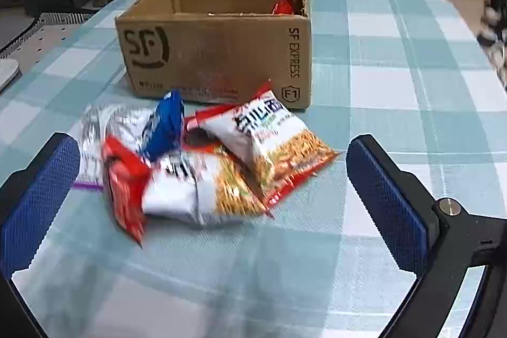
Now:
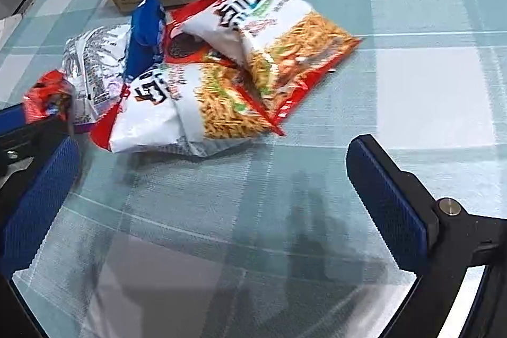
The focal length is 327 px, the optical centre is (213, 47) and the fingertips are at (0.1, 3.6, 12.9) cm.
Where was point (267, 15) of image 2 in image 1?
[272, 127]
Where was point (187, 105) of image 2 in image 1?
[206, 185]
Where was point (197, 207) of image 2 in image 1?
[193, 264]
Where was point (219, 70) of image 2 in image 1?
[230, 164]
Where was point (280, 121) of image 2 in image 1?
[271, 207]
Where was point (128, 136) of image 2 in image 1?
[158, 201]
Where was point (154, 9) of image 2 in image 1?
[178, 103]
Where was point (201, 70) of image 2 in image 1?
[219, 161]
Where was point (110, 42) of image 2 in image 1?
[131, 121]
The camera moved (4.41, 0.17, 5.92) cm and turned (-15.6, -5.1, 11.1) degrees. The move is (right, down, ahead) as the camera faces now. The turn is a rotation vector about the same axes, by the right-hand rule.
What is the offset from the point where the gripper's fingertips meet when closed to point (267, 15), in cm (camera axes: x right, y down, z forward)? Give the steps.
In image 1: (272, 127)
Lens distortion: small
Without the rotation = (272, 127) rotated by (15.6, 5.1, -11.1) degrees = (307, 22)
Shift in x = 307 - 267 = 40 px
Pixels from centre = 307 - 213 = 94 px
Depth = (focal length × move right - pixels from centre × move ahead) / shift = (327 × 4.41 - 94 × 5.92) / 40 = (1442.07 - 556.48) / 40 = 885.59 / 40 = 22.1 cm
Right of the camera = (x - centre x) × depth / focal length = (267 - 213) × 22.1 / 327 = 3.6 cm
Down from the camera = (y - centre y) × depth / focal length = (15 - 47) × 22.1 / 327 = -2.2 cm
From the fingertips = (right, down, depth) - fingertips = (3.6, -2.2, 22.1) - (0.1, 3.6, 12.9) = (3.5, -5.8, 9.2) cm
Between the fingers? no
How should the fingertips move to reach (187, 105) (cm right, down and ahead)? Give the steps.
In image 1: (206, 185)
Lens distortion: small
Without the rotation = (206, 185) rotated by (15.6, 5.1, -11.1) degrees = (251, 86)
Shift in x = 251 - 187 = 64 px
Pixels from centre = 251 - 213 = 38 px
Depth = (focal length × move right - pixels from centre × move ahead) / shift = (327 × 4.41 - 38 × 5.92) / 64 = (1442.07 - 224.96) / 64 = 1217.11 / 64 = 19.0 cm
Right of the camera = (x - centre x) × depth / focal length = (187 - 213) × 19.0 / 327 = -1.5 cm
Down from the camera = (y - centre y) × depth / focal length = (105 - 47) × 19.0 / 327 = 3.4 cm
From the fingertips = (right, down, depth) - fingertips = (-1.5, 3.4, 19.0) - (0.1, 3.6, 12.9) = (-1.6, -0.2, 6.1) cm
Between the fingers? no
